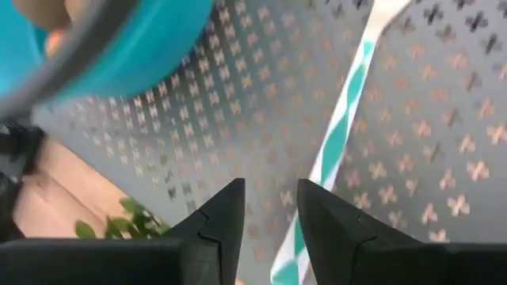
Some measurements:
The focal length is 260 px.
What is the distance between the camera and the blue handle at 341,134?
5 inches.

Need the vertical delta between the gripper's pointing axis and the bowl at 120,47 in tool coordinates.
Up: 2 inches.

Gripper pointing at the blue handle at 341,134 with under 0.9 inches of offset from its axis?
No.

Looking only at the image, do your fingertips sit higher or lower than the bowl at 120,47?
Lower.

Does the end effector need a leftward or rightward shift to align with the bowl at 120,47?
Left.

